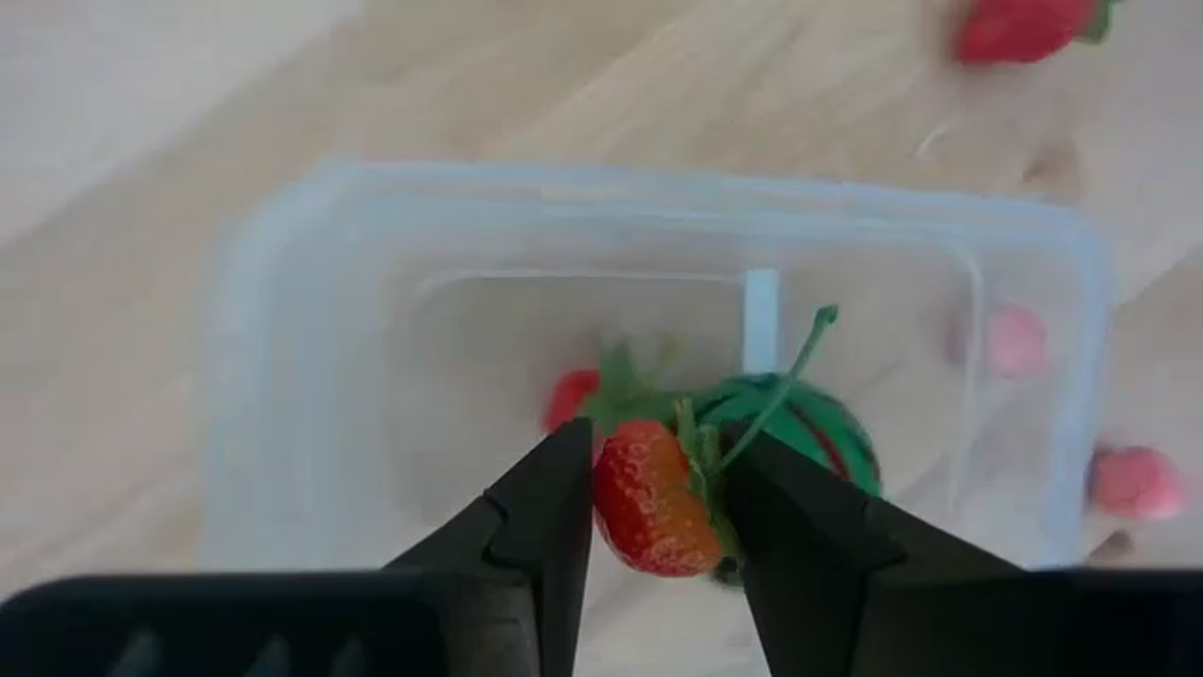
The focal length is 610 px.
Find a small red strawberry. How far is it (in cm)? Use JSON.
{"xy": [578, 384], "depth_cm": 19.1}
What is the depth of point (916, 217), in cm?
21.1
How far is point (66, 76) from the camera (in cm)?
14.5
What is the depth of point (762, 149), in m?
0.192
